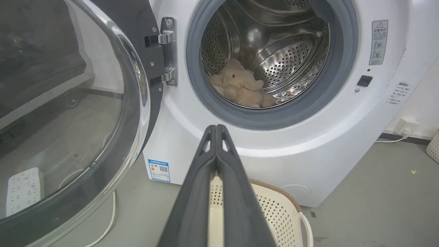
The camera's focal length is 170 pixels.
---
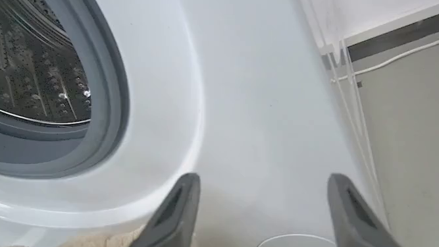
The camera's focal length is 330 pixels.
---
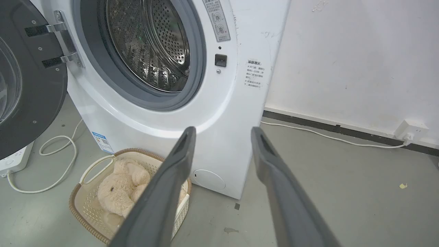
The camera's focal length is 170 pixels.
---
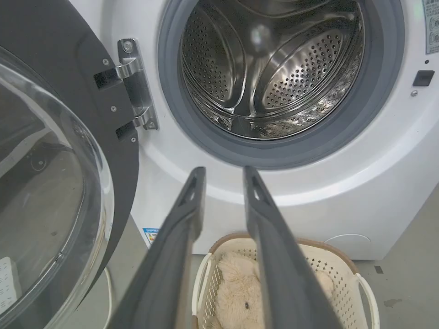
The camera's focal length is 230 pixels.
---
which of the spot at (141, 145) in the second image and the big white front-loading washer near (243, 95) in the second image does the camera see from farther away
spot at (141, 145) in the second image
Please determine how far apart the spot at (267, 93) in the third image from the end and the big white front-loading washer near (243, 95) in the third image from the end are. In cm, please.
1.8
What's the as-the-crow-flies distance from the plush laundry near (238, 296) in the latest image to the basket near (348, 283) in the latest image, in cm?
21.7
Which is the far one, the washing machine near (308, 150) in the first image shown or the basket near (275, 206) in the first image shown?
basket
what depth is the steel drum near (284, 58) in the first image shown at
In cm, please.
68.8
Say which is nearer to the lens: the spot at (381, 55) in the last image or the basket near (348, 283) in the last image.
spot at (381, 55) in the last image
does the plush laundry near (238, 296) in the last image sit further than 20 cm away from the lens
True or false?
True.
